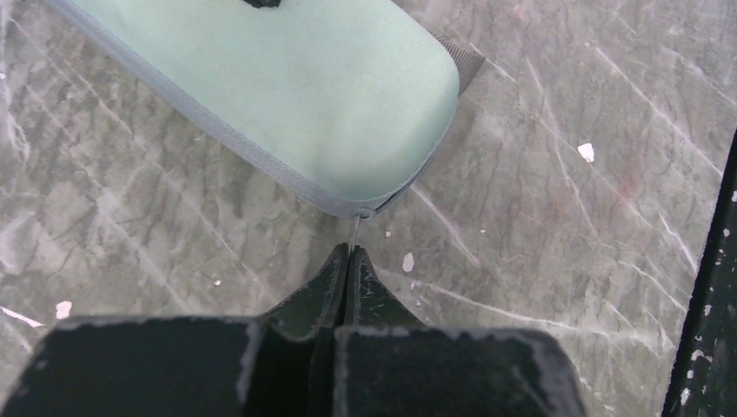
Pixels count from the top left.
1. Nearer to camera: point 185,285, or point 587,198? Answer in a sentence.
In the depth comparison of point 185,285 and point 587,198, the closer one is point 185,285.
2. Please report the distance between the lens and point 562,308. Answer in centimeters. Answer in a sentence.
By my estimate, point 562,308 is 17.2 cm from the camera.
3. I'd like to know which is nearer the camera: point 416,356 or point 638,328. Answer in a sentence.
Of point 638,328 and point 416,356, the one nearer the lens is point 416,356.
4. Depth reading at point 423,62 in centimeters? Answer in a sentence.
Point 423,62 is at a depth of 12.9 cm.
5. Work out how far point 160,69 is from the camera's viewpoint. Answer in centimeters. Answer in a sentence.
The depth of point 160,69 is 12.4 cm.
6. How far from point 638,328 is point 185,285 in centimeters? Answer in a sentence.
Point 185,285 and point 638,328 sit about 20.6 cm from each other.
